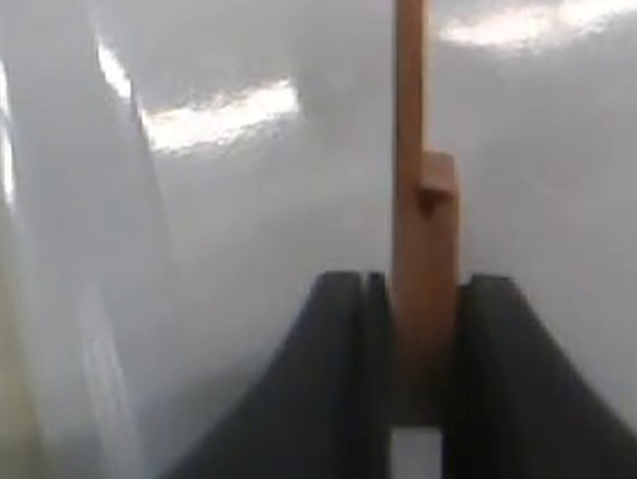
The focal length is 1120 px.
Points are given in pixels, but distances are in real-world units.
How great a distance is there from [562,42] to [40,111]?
7.1 cm

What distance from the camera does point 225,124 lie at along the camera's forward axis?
0.153m

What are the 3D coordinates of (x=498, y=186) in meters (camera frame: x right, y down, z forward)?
(0.024, -0.007, 0.150)

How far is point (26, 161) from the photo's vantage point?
0.519 feet

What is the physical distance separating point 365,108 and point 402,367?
60 millimetres

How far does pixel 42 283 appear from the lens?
0.160 metres

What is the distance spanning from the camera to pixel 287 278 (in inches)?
6.10

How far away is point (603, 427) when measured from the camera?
8.7 cm

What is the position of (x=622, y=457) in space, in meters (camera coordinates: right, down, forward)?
(0.022, 0.016, 0.082)

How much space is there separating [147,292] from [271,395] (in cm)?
6.8

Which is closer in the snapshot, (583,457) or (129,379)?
(583,457)

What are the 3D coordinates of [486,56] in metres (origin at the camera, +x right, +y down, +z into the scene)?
(0.022, -0.024, 0.148)

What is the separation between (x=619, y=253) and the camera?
0.487 feet

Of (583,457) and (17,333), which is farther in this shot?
(17,333)

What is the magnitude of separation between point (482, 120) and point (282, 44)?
29mm

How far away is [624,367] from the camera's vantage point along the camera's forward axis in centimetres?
15.0

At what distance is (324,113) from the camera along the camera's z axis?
0.499 feet

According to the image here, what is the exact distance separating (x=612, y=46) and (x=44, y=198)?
0.080 m

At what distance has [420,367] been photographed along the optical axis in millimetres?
100
